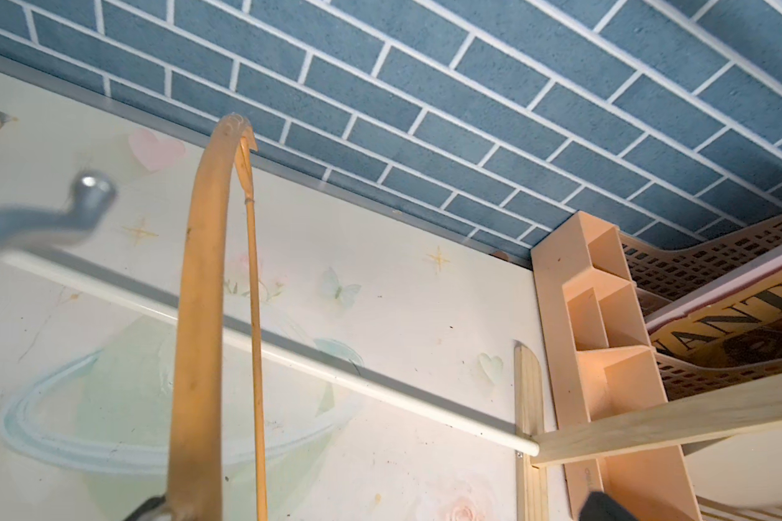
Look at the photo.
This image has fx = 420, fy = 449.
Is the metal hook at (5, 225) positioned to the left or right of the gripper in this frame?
left
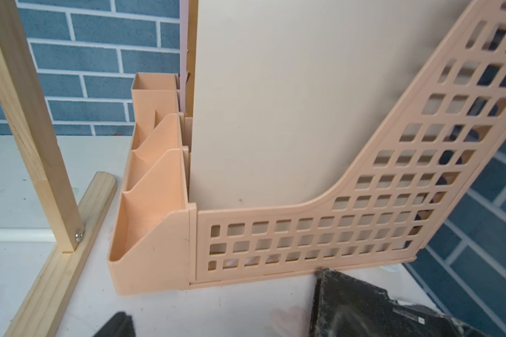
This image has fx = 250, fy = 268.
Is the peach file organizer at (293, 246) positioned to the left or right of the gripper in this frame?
right
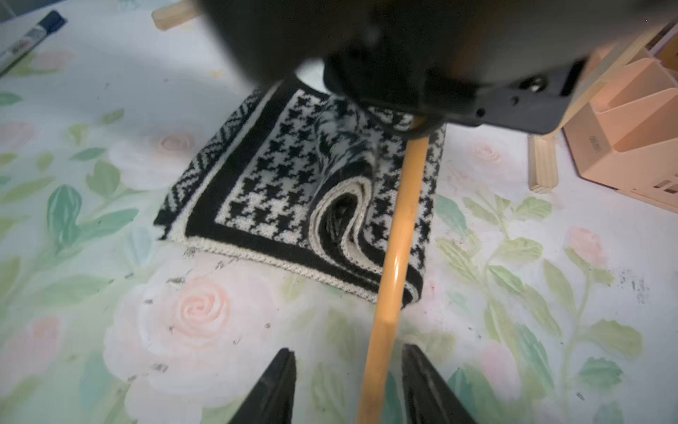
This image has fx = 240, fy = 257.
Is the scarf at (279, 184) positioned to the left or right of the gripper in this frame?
left
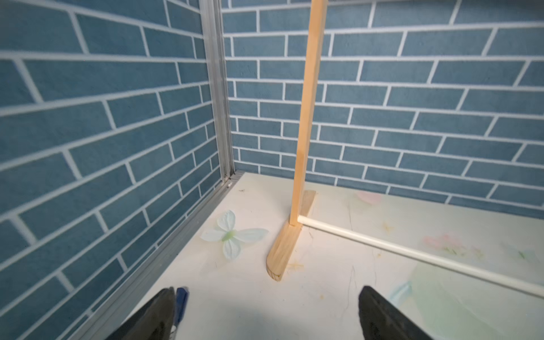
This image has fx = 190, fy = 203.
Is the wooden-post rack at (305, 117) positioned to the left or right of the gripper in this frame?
right
